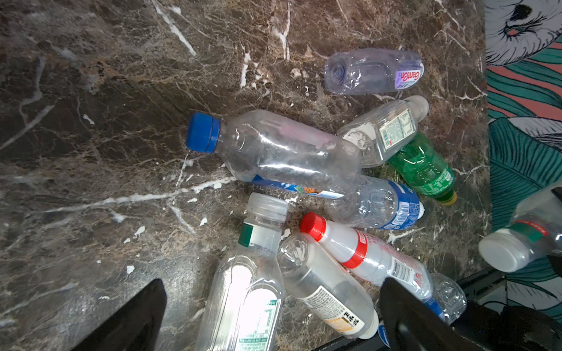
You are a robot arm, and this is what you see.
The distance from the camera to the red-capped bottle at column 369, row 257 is 27.5 centimeters.
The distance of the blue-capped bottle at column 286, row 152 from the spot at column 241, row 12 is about 16.6 centimeters.
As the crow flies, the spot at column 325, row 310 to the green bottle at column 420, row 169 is 23.6 centimeters.
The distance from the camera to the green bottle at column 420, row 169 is 33.6 centimeters.
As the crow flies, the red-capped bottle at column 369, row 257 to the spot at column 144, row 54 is 31.5 centimeters.
